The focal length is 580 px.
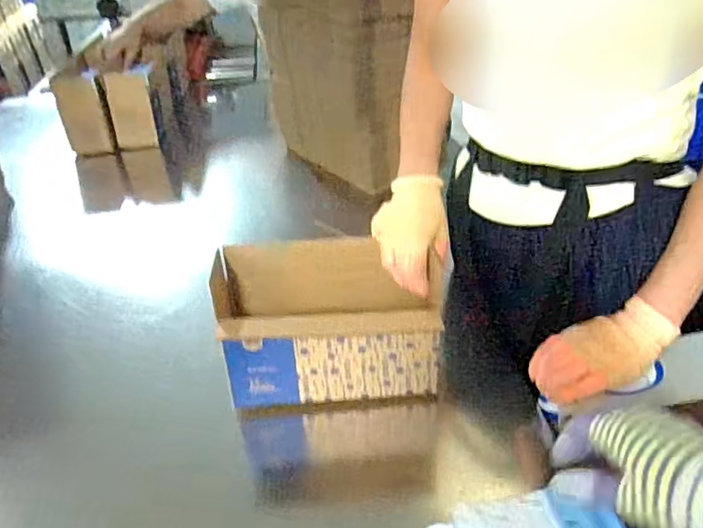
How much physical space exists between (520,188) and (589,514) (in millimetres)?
351

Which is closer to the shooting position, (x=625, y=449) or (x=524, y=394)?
(x=625, y=449)

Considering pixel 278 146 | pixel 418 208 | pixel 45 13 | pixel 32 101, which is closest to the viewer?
pixel 418 208

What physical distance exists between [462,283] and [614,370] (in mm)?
228

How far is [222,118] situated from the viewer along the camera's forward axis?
2.153m

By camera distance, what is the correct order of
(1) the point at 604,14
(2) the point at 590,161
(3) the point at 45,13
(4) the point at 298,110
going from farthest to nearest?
(3) the point at 45,13 → (4) the point at 298,110 → (2) the point at 590,161 → (1) the point at 604,14

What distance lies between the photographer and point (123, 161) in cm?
143.7

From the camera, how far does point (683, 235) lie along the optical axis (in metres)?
0.599

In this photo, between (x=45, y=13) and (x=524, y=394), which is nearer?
(x=524, y=394)

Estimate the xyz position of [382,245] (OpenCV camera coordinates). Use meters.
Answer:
(0.036, -0.021, 0.686)

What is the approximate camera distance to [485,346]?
0.734m

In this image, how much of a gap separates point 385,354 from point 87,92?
3.396 ft

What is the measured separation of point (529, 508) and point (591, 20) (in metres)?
0.457

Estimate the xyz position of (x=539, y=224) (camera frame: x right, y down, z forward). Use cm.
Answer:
(21.5, -4.5, 65.5)

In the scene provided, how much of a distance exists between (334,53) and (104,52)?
2.378 ft

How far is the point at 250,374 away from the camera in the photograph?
0.669 m

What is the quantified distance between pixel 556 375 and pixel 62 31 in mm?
2300

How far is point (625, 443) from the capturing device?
1.238ft

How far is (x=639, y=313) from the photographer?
0.613 meters

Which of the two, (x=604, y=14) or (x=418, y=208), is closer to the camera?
(x=604, y=14)

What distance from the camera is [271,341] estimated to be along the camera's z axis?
652 millimetres

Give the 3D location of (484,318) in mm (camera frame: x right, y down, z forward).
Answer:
(168, 68, 728)

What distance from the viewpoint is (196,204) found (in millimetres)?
1197
